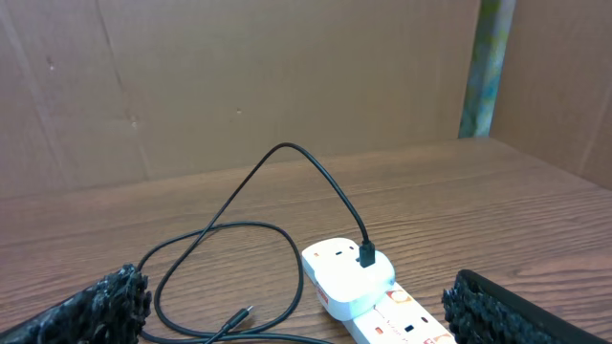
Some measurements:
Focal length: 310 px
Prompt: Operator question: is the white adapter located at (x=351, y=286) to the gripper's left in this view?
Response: no

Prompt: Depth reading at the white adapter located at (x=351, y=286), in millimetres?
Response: 263

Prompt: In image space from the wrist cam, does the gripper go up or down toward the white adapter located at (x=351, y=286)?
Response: down

